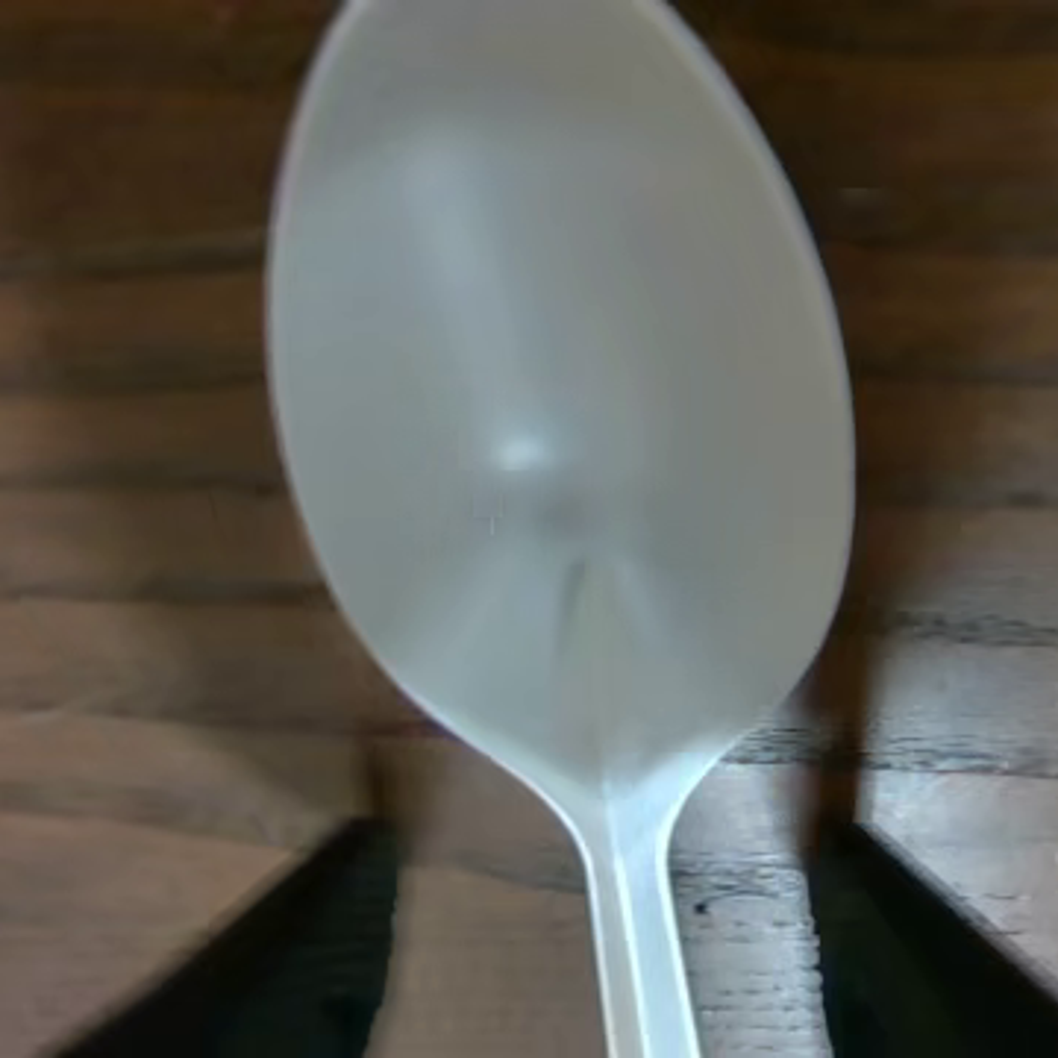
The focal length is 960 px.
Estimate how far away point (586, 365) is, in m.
0.066
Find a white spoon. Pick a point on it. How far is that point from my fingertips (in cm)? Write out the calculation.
Where the fingertips would meet: pixel (583, 866), depth: about 9.5 cm
White spoon: pixel (562, 365), depth: about 6.7 cm
Ahead = object depth - fingertip depth = 6.7 - 9.5 = -2.8 cm
Right of the fingertips: about -0.1 cm
Down from the fingertips: about -4.5 cm
Distance = sqrt(ahead^2 + right^2 + down^2) = sqrt((-2.8)^2 + (-0.1)^2 + (-4.5)^2) = 5.3 cm
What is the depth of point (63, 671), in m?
0.089
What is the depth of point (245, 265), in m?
0.069
